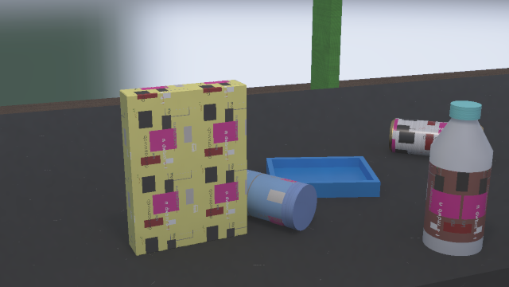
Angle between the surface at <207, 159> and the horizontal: 90 degrees
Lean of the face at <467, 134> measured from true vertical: 31 degrees
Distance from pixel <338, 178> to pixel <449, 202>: 22.9 centimetres
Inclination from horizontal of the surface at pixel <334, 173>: 0 degrees
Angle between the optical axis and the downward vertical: 73 degrees
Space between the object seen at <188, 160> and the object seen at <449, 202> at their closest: 19.2 centimetres
